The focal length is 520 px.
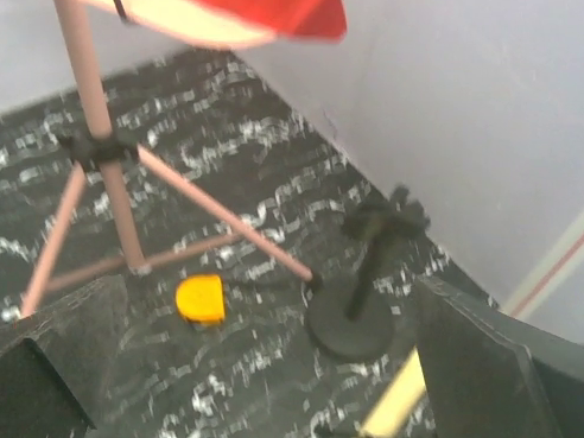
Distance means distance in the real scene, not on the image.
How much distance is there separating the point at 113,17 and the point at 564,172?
720 mm

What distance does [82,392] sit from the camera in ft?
0.372

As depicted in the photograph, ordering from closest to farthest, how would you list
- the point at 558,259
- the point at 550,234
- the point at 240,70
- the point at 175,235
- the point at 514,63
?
the point at 558,259
the point at 514,63
the point at 550,234
the point at 175,235
the point at 240,70

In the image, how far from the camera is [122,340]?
23.48 inches

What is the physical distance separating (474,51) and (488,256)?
26.2cm

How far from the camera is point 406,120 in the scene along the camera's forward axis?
0.688 meters

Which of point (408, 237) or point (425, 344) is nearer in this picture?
point (425, 344)

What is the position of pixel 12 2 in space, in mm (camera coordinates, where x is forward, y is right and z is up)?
(747, -418, 322)

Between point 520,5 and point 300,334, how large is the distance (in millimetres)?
422

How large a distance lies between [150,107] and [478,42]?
52.5 cm

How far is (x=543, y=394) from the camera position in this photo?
7.8 centimetres

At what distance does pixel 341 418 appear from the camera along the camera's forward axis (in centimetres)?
57.0

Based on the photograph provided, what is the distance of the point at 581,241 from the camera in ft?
1.362

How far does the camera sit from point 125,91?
86.1 centimetres

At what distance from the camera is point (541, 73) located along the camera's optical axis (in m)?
0.506

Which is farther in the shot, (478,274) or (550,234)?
(478,274)

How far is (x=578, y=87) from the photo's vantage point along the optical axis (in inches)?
19.00

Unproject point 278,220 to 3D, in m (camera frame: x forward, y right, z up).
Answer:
(0.730, -0.020, -0.002)

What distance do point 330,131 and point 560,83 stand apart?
1.275 ft

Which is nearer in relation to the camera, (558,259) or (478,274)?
(558,259)

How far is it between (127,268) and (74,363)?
57.4 cm

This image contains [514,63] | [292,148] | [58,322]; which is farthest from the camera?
[292,148]

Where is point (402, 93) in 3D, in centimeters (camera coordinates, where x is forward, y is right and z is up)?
(66.9, 14.2, 16.2)
